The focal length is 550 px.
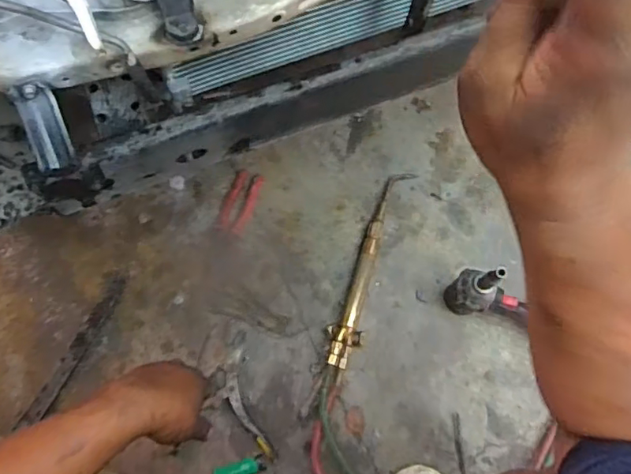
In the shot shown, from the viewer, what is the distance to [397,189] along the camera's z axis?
1.003m

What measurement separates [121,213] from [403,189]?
20.84 inches

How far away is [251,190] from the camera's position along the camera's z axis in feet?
3.212

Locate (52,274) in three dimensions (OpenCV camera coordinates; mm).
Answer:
(-445, 61, 930)

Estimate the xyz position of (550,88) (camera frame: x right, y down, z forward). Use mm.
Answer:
(93, -59, 216)

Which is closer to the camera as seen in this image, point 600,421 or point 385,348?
point 600,421

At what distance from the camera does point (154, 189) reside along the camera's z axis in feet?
3.255

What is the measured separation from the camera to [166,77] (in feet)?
2.181

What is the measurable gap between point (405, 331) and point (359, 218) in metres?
0.209

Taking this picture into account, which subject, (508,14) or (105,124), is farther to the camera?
(105,124)

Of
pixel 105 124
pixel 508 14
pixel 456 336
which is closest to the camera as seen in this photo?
pixel 508 14

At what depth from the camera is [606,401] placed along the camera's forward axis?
0.365m

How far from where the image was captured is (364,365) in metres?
0.936

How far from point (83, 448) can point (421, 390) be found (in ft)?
1.911

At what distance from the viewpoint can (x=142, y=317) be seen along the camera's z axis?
95.7cm

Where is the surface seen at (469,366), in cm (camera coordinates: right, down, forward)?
(24.6, 20.5, 91.6)

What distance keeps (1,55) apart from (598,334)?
52.9 centimetres

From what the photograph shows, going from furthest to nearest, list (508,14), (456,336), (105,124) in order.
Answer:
(456,336) → (105,124) → (508,14)

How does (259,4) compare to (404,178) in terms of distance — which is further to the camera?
(404,178)

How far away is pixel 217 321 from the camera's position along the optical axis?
3.040 feet

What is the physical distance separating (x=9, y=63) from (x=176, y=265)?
1.738ft

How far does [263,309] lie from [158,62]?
531mm

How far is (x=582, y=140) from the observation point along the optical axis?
8.94 inches
